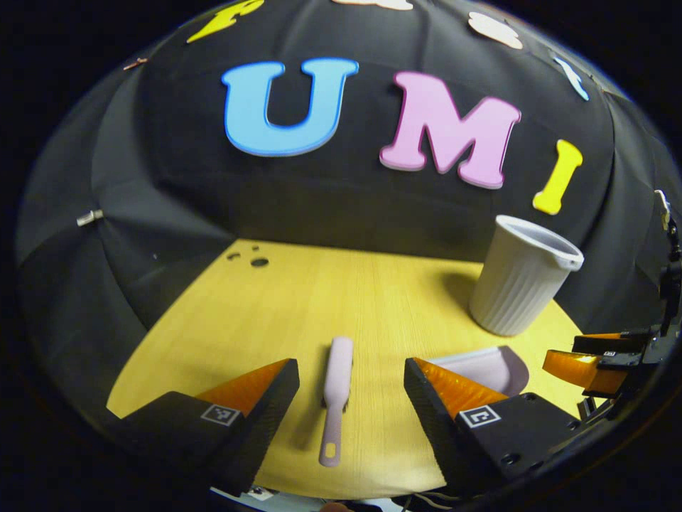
### Quick one: pixel (x=359, y=411) nearer the lens than pixel (x=301, y=124)?
yes

### Quick one: pixel (x=297, y=313) nearer the lens than pixel (x=366, y=363)?
no

### Quick one: pixel (x=169, y=320) nearer the lens than pixel (x=190, y=185)?
yes

### I'd like the distance from the camera to pixel (x=252, y=293). In cm, please.
49.1 cm

### What's the spatial distance between pixel (x=359, y=411) and pixel (x=366, y=363), in cm?
10.1 cm

